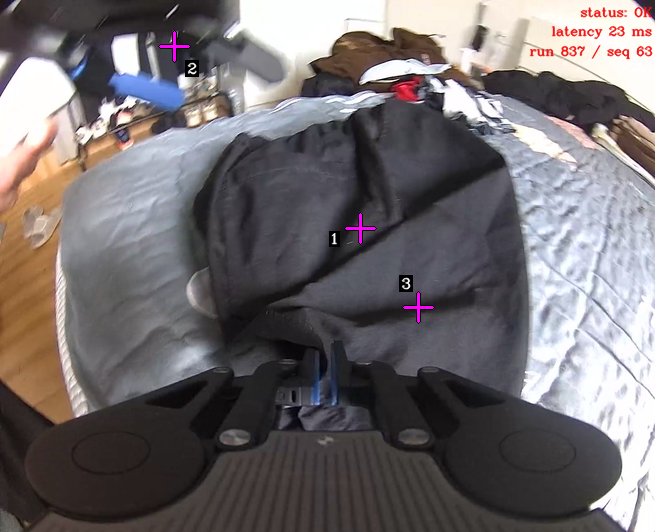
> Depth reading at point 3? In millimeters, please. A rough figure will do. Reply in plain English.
It's about 186 millimetres away.
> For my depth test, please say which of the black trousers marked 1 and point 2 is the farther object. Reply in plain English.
Point 2 is further.
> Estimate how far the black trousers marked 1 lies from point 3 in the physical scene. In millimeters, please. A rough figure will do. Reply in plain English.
Estimated: 75 millimetres.
